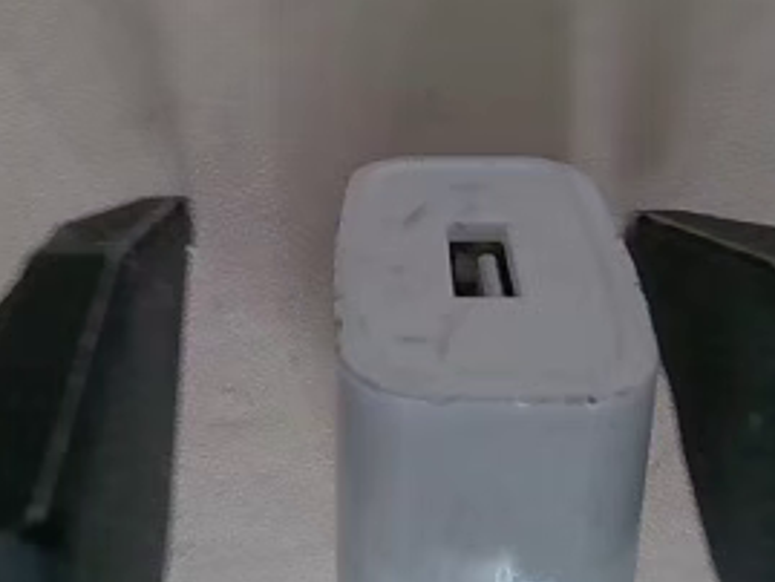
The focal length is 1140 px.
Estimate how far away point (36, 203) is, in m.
0.11
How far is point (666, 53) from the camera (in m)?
0.11
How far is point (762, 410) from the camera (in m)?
0.08
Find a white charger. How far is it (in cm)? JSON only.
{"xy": [494, 393], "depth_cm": 8.0}
